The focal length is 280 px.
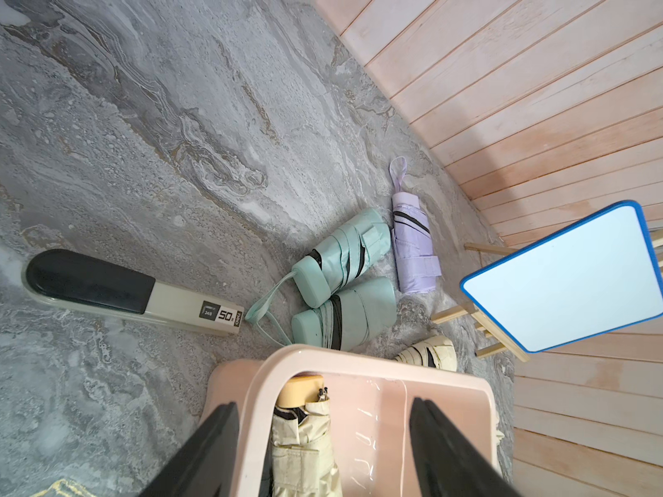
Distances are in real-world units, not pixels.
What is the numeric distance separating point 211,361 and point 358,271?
193 millimetres

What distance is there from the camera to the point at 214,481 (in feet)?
0.239

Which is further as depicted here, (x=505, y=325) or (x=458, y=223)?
(x=458, y=223)

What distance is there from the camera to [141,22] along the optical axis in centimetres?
26.7

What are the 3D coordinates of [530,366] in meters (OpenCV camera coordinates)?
(0.523, 0.291, 0.739)

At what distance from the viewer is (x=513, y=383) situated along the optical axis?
702mm

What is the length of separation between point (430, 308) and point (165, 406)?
0.425 metres

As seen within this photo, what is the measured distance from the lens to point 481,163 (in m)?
0.636

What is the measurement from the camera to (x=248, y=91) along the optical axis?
33.1 cm

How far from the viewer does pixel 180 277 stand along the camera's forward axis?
0.253 meters

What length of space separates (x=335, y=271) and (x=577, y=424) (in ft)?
2.359

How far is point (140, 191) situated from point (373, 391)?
35.3cm

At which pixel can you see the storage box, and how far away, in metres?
(365, 362), 0.189 metres

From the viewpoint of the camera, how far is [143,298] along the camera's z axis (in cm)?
19.0

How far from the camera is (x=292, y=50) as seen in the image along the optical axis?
1.271 feet

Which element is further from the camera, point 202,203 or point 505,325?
point 505,325

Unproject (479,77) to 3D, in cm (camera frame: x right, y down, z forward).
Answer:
(25.4, -27.6, 49.2)

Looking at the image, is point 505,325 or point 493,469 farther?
point 505,325
